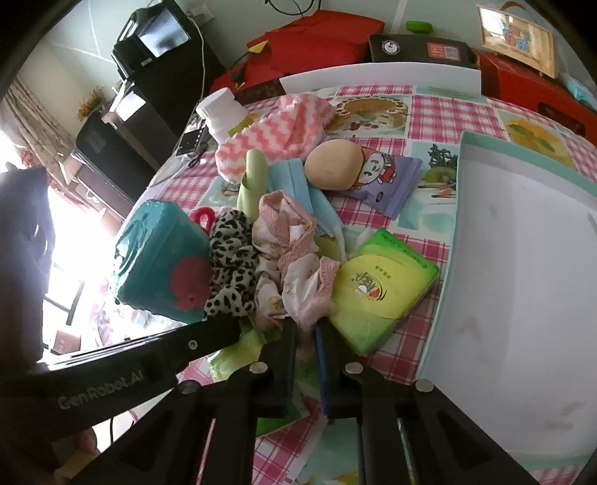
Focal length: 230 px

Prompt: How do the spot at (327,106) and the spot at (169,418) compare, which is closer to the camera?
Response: spot at (169,418)

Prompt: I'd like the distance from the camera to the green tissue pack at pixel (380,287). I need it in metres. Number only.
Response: 0.117

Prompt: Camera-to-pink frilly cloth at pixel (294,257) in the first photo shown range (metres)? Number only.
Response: 0.133

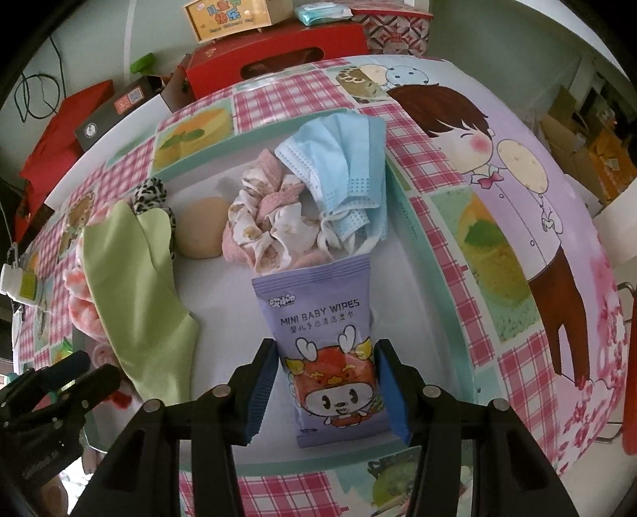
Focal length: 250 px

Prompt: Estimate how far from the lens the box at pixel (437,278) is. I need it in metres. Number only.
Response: 0.116

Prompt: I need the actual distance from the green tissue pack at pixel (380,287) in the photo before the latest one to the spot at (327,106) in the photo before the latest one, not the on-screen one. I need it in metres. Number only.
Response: 0.234

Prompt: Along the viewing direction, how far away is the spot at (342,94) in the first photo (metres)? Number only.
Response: 0.290

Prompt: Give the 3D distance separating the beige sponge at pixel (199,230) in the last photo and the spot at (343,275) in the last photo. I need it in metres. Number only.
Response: 0.107

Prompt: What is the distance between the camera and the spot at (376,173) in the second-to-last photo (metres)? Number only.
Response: 0.164

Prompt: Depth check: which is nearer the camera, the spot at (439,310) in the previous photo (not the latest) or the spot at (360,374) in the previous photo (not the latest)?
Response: spot at (360,374) in the previous photo (not the latest)

